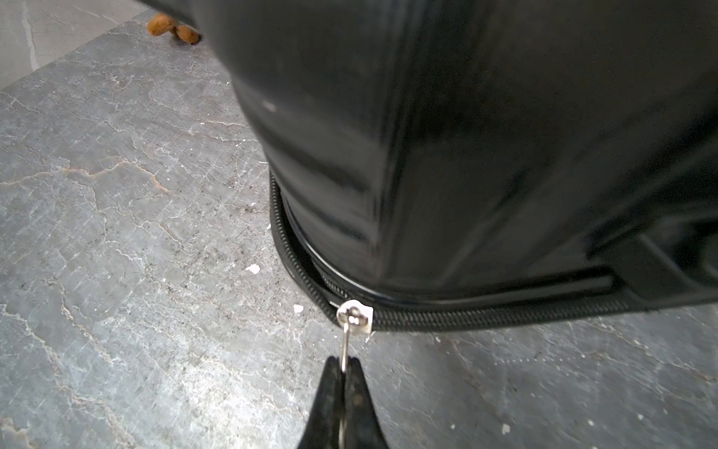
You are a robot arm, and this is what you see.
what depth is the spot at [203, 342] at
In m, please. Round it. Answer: 0.19
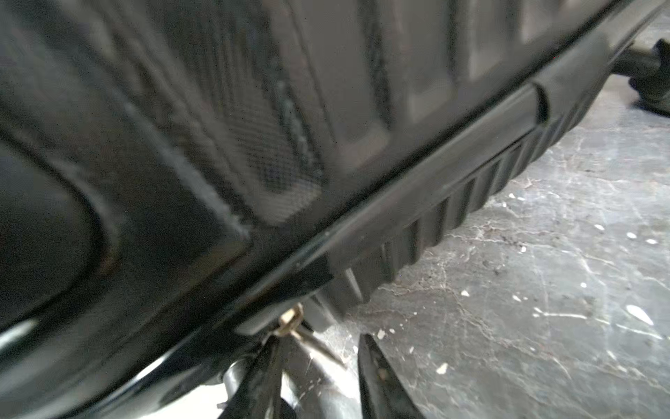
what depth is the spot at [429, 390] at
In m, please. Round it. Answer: 0.13
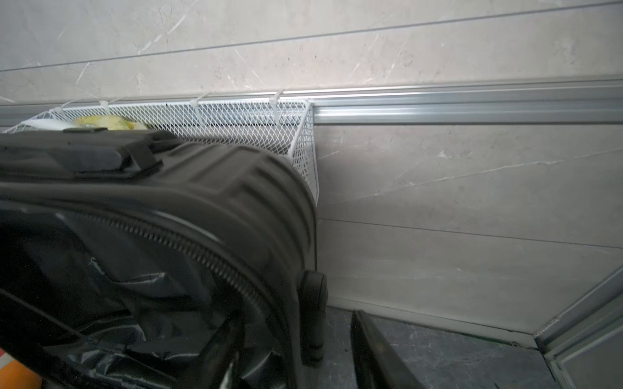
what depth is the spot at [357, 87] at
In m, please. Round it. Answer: 0.24
